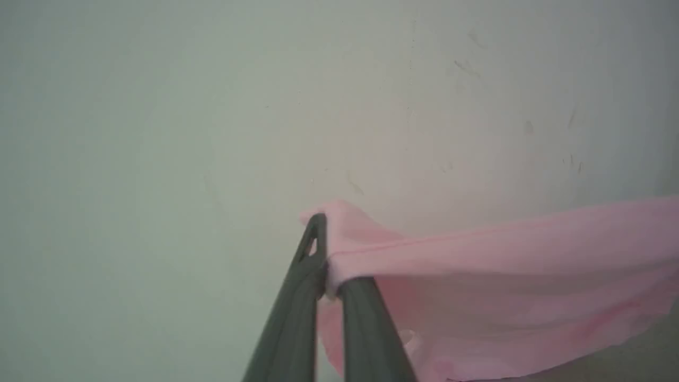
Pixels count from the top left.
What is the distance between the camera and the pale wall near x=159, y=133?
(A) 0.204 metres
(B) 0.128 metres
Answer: A
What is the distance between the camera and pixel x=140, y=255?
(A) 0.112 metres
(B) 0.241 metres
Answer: B
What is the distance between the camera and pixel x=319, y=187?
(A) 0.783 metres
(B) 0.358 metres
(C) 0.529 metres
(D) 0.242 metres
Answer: D
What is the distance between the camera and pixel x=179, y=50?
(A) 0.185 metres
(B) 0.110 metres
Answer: A
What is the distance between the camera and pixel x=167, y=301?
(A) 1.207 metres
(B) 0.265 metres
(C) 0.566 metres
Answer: B
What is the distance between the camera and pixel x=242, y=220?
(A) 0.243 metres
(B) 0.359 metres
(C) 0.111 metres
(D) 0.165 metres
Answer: A
